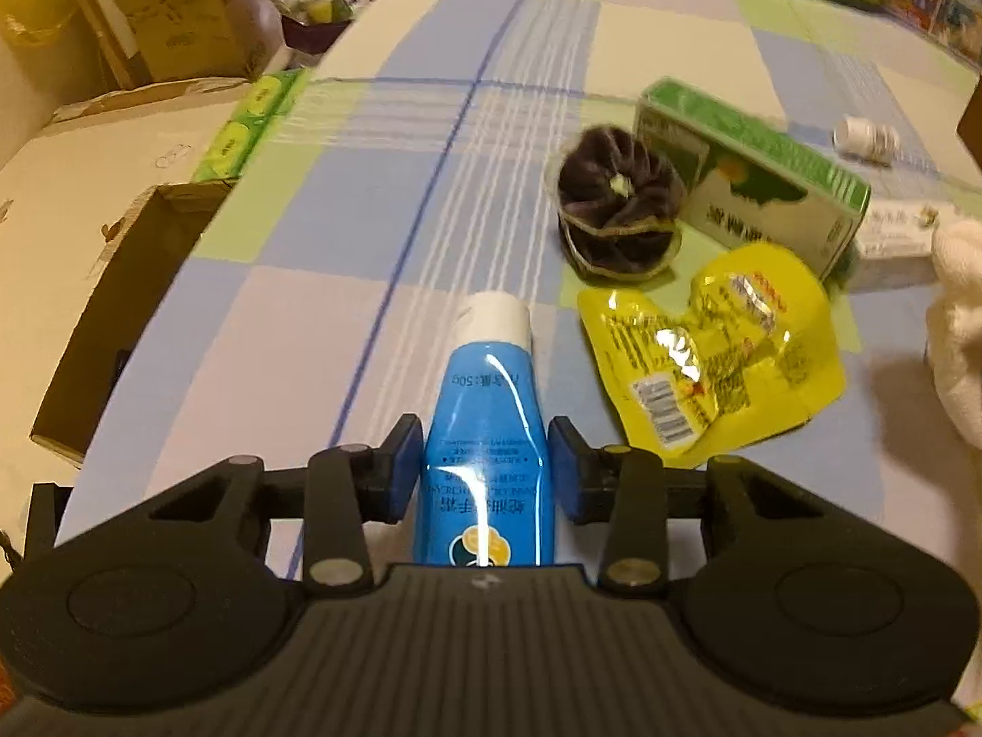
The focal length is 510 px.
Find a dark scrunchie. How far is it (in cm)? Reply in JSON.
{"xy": [613, 204], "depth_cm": 20.0}
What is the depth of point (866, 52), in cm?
37.0
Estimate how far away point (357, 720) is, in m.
0.036
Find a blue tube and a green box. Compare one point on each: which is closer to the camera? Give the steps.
Blue tube: at (487, 415), depth ≈ 14.4 cm
Green box: at (753, 170), depth ≈ 19.0 cm
Comparison: 14.4 < 19.0
Closer to the camera: blue tube
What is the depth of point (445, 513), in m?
0.126
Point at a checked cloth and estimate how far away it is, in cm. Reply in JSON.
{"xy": [365, 197], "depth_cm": 25.6}
